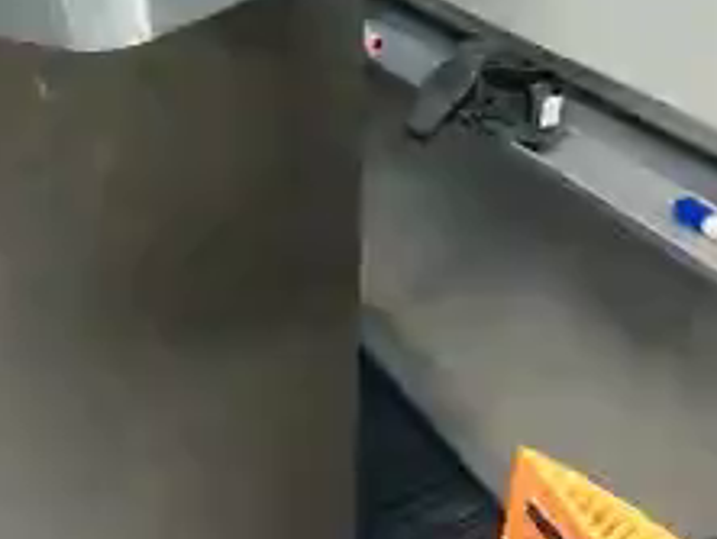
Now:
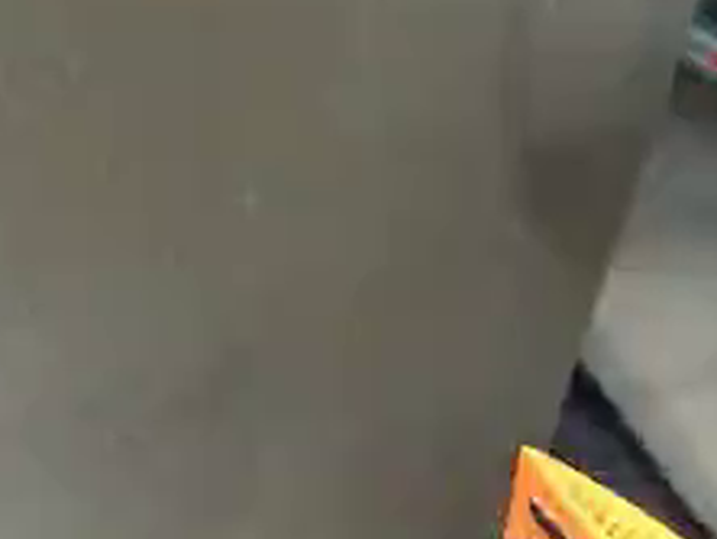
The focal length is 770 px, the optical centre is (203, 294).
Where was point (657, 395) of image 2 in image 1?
[391, 317]
